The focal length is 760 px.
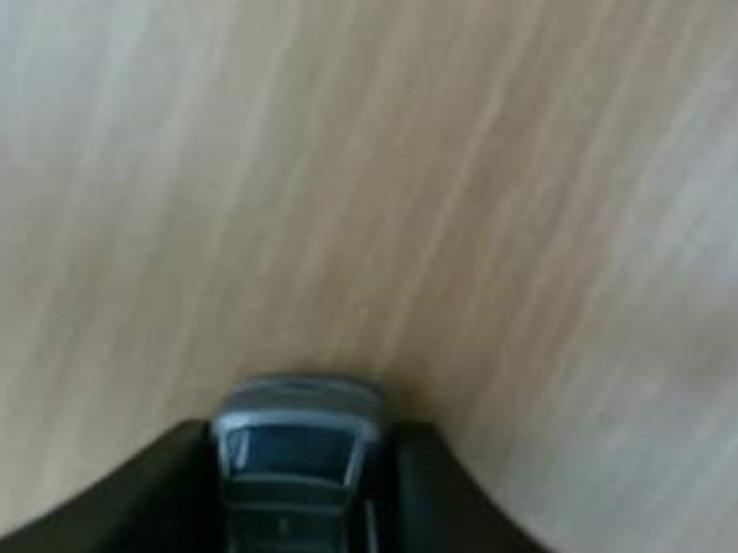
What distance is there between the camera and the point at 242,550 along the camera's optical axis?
9.8 centimetres

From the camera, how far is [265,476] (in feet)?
0.32

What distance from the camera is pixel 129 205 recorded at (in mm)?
104

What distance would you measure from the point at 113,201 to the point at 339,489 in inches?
1.93

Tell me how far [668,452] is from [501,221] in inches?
1.59

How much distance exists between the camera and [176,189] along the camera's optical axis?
102mm

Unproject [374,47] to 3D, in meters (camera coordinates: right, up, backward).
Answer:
(0.001, 0.028, -0.093)

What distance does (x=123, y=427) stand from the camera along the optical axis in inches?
4.54

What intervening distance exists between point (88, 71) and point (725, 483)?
0.10 m

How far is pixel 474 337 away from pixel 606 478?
0.03 metres

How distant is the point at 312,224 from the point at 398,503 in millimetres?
37

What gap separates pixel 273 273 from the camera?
104 mm

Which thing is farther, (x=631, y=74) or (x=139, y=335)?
(x=139, y=335)

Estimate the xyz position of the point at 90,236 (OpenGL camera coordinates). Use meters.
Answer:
(-0.039, 0.006, -0.106)

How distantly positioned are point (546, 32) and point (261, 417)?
0.06 metres

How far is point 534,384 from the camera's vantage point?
10.4 centimetres

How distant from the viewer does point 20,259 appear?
10.9 centimetres

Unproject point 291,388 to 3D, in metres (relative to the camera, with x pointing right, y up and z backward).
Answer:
(-0.011, -0.016, -0.108)

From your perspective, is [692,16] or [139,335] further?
[139,335]

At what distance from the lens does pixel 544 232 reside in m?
0.10
